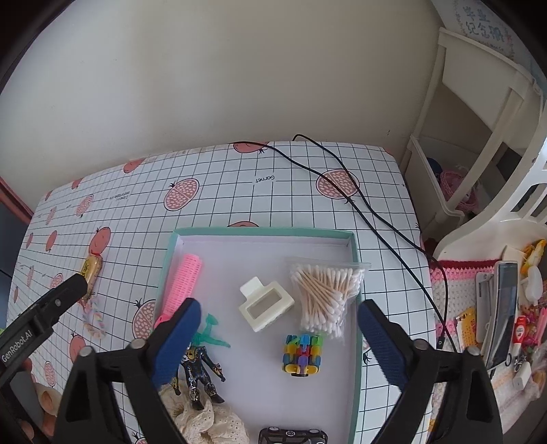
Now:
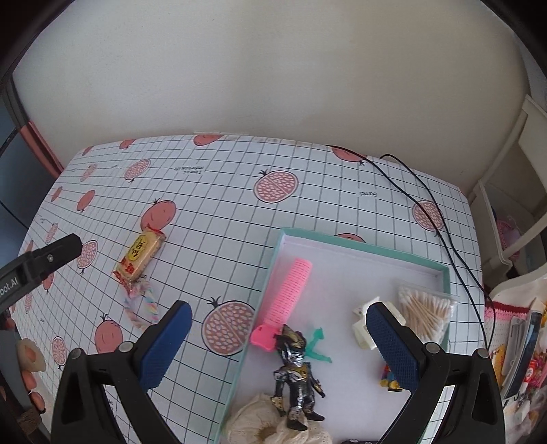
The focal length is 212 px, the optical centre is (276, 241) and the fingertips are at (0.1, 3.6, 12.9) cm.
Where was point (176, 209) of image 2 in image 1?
[111, 233]
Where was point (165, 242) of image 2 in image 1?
[104, 262]
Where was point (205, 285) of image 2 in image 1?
[131, 291]
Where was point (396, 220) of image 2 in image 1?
[295, 197]
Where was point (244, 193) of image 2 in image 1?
[157, 207]
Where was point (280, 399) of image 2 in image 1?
[175, 380]
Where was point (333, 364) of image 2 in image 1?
[231, 349]
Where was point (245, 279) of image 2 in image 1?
[156, 280]
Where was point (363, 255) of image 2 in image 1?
[253, 239]
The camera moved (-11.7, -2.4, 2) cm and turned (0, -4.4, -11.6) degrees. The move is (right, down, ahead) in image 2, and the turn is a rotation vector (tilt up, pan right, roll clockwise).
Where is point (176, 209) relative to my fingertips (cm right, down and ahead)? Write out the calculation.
Same point in image 1: (111, 233)
Lens distortion: too large to triangulate
Depth ≈ 30.6 cm
Right of the camera ≈ -15.8 cm
Down from the camera ≈ -5.1 cm
From the fingertips = (right, down, depth) - fingertips = (-15.8, -5.1, 30.6) - (0.1, 3.6, 12.9) = (-15.9, -8.7, 17.7) cm
Is that point where the fingertips would close? no
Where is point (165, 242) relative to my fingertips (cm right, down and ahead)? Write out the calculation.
Same point in image 1: (104, 262)
Lens distortion: too large to triangulate
Depth ≈ 27.8 cm
Right of the camera ≈ -16.3 cm
Down from the camera ≈ 0.2 cm
From the fingertips = (right, down, depth) - fingertips = (-16.3, 0.2, 27.8) - (0.1, 3.6, 12.9) = (-16.4, -3.4, 14.9) cm
Is that point where the fingertips would close? no
